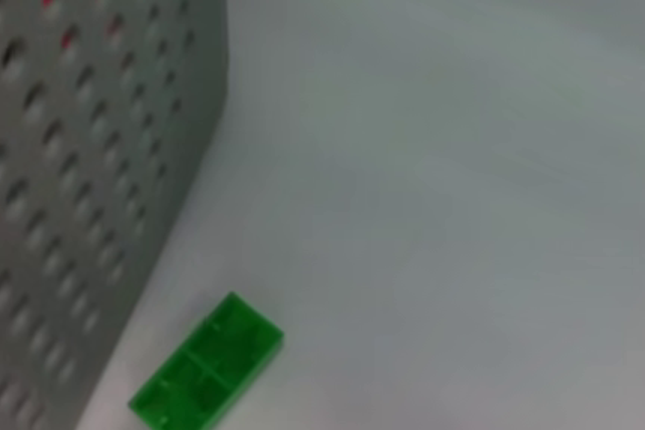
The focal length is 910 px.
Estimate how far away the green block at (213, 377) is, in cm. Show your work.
Actual size ≈ 1.7 cm
Opposite edges: (179, 348), (236, 397)
Apparent size = √((236 − 179)² + (397 − 348)²) = 75 px
Depth = focal length × actual size / apparent size = 910 × 1.7 / 75 = 20.6 cm
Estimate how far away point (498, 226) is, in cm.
22.9
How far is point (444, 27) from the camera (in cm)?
25.7
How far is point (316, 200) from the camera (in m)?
0.23
